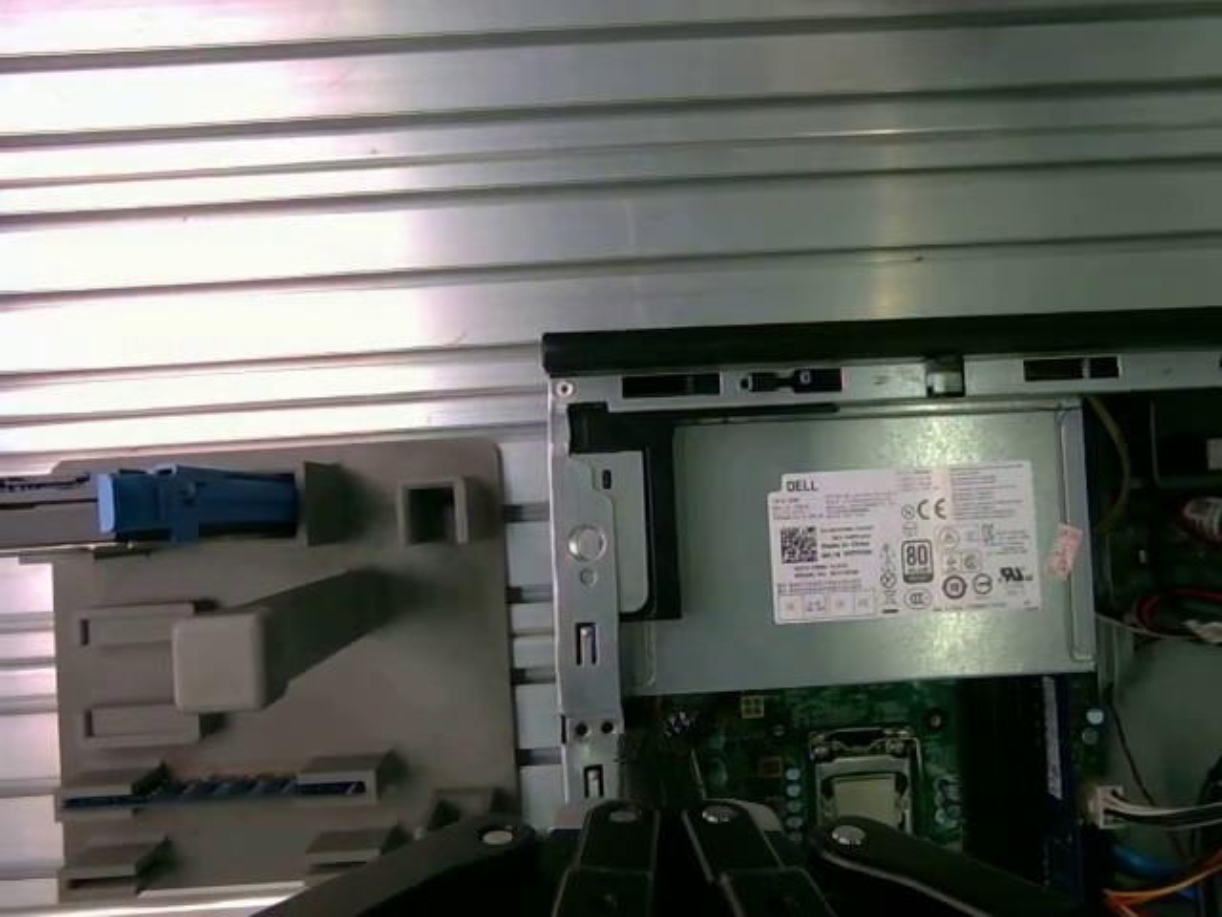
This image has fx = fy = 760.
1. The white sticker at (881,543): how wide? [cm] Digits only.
4.1
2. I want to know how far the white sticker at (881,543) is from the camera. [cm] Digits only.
21.5
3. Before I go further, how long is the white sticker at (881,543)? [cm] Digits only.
7.6
